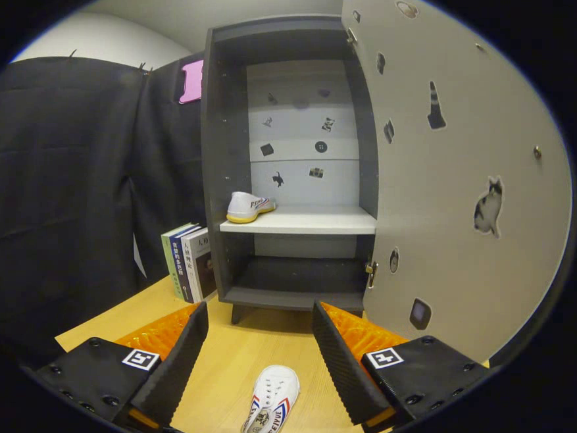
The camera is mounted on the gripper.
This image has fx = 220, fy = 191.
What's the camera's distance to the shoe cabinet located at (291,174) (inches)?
25.9 inches
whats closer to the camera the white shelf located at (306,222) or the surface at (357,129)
the white shelf located at (306,222)
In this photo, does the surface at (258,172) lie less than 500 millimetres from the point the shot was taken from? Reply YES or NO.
NO
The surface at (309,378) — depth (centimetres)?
29.8 centimetres
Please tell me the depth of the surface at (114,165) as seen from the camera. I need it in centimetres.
72.5 centimetres
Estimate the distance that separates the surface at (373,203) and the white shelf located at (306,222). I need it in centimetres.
17.9 centimetres
